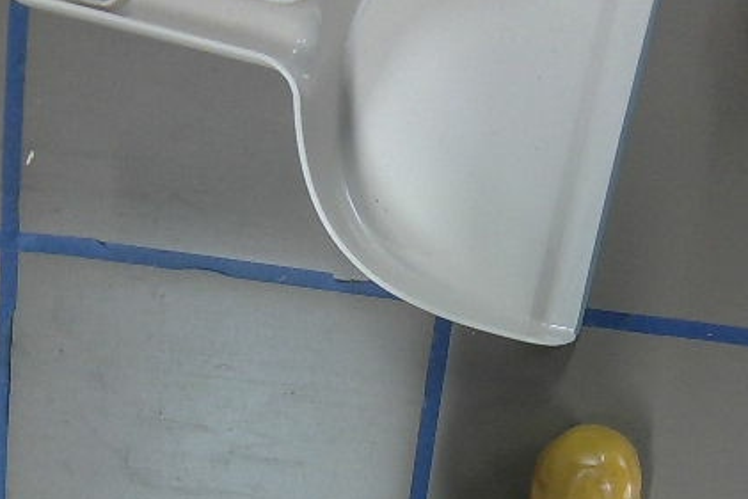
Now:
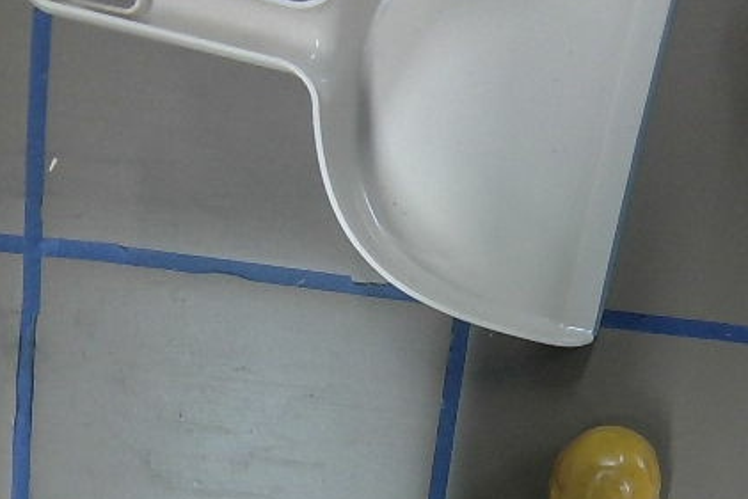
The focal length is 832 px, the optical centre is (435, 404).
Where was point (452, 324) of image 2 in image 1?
[434, 322]
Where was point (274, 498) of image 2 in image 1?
[254, 496]
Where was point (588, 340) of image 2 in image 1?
[571, 338]
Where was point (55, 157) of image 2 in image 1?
[33, 150]
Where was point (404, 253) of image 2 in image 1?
[386, 250]
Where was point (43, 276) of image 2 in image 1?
[20, 271]
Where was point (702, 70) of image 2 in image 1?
[685, 69]
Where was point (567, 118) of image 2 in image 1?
[550, 116]
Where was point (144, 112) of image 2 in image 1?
[123, 106]
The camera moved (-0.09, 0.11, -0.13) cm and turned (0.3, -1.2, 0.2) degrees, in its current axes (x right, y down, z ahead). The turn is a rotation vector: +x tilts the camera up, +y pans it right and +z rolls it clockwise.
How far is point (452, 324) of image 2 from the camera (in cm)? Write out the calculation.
In image 1: (434, 322)
Lens distortion: small
With the camera's turn undone = (434, 322) rotated by (-0.3, 1.2, -0.2) degrees = (451, 326)
Disparity in y = 326 - 324 = 2 px, too small to triangulate
Depth ≈ 45.3 cm
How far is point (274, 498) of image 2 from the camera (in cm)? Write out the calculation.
In image 1: (254, 496)
Lens distortion: small
With the camera's turn undone = (254, 496) rotated by (-0.3, 1.2, -0.2) degrees = (272, 501)
Disparity in y = 501 - 498 = 3 px, too small to triangulate
Depth ≈ 46.9 cm
